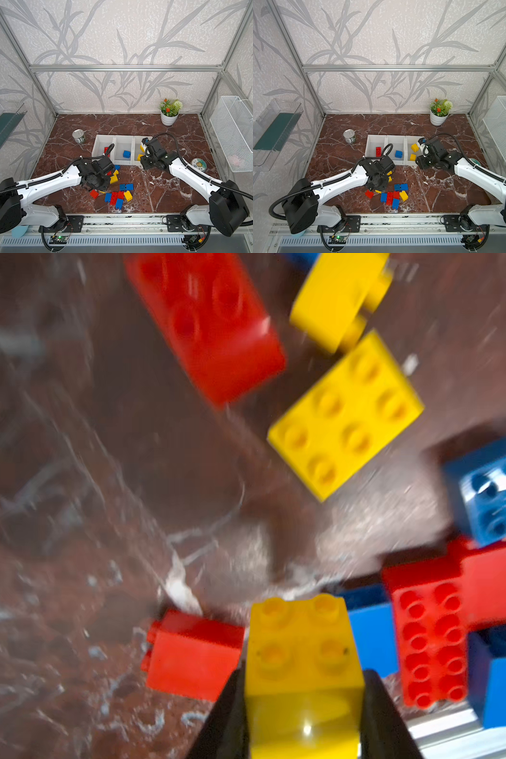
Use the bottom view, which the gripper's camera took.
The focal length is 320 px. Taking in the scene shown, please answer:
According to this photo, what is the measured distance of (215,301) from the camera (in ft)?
0.338

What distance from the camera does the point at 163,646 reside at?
0.154 metres

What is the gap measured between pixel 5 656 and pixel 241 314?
0.622 feet

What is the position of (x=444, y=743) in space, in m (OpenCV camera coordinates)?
(0.117, 0.135, 0.180)

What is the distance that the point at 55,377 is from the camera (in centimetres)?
13.9

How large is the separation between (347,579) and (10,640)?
0.546 feet

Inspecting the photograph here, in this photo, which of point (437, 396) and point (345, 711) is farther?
point (437, 396)

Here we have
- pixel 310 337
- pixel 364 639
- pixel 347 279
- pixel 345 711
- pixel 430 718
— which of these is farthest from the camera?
pixel 430 718

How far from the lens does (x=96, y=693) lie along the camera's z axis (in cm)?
18.7

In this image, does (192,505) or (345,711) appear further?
(192,505)

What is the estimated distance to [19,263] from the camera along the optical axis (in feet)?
0.420

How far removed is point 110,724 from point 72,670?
0.125 feet

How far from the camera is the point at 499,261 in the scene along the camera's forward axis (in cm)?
10.7

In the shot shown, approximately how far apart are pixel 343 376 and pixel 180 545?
99 mm

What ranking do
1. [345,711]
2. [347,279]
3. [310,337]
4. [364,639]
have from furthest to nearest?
[364,639] > [310,337] > [347,279] > [345,711]

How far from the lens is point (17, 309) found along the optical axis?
133mm

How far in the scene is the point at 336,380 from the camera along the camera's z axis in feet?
0.358

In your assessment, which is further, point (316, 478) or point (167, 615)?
point (167, 615)

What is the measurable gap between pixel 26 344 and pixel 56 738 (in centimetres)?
18.8

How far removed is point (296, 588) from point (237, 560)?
0.103 ft

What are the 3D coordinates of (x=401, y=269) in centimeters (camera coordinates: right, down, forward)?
(5.6, -8.3, 11.3)

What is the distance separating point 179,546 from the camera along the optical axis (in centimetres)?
15.6

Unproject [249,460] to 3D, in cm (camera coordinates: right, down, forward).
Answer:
(0.0, -1.8, 14.1)
